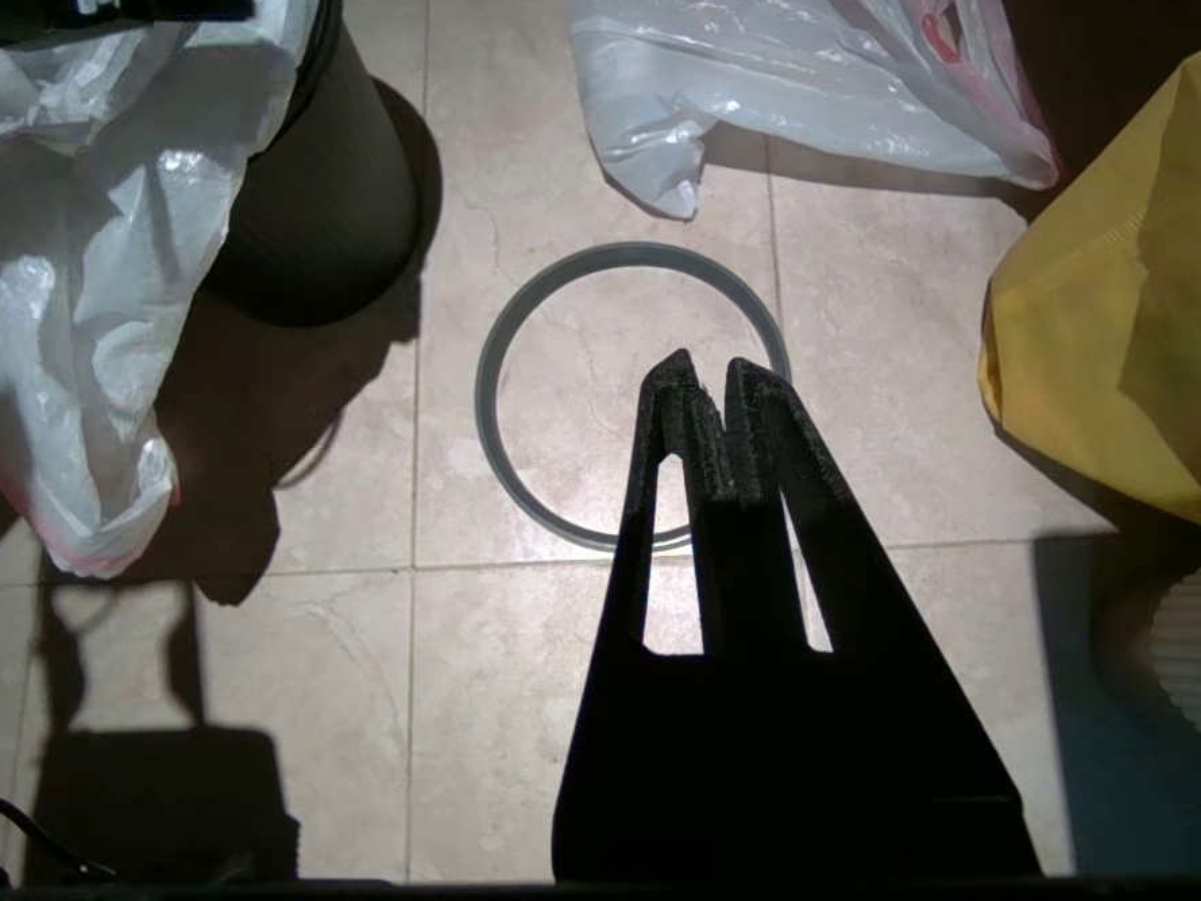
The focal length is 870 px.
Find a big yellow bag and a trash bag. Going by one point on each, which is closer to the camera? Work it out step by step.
Big yellow bag: at (1174, 376), depth ≈ 52.7 cm
Trash bag: at (833, 46), depth ≈ 68.8 cm
Comparison: 52.7 < 68.8
Answer: big yellow bag
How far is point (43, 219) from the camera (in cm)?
43.1
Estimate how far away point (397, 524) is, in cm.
67.4
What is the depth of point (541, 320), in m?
0.705
